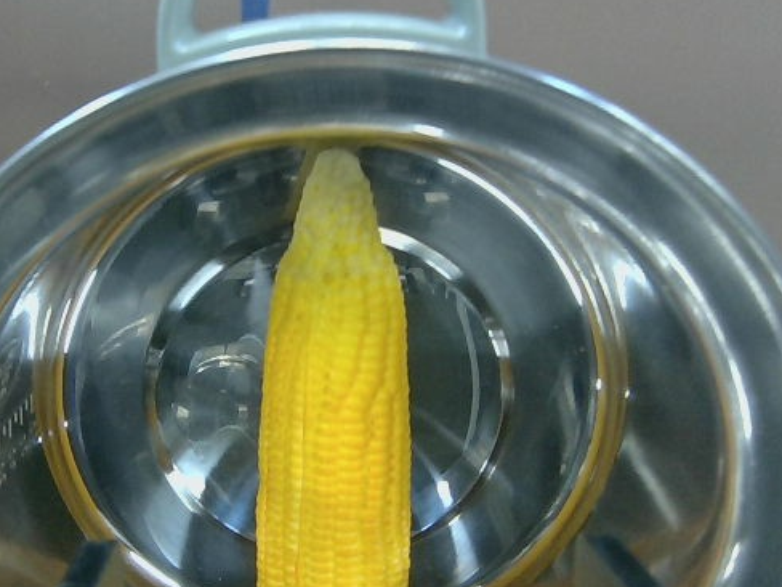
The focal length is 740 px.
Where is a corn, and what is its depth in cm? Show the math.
Pixel: (332, 506)
Edge pixels: (262, 409), (407, 409)
Size in pixels = 407 - 262 = 145 px
Physical size: about 4.5 cm
Distance = focal length * physical size / size in pixels = 740 * 4.5 / 145 = 23.0 cm
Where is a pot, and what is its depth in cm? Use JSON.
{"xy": [61, 390], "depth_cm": 26.0}
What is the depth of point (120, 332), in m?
0.263
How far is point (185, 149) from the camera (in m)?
0.164
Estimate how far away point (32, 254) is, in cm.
17.5
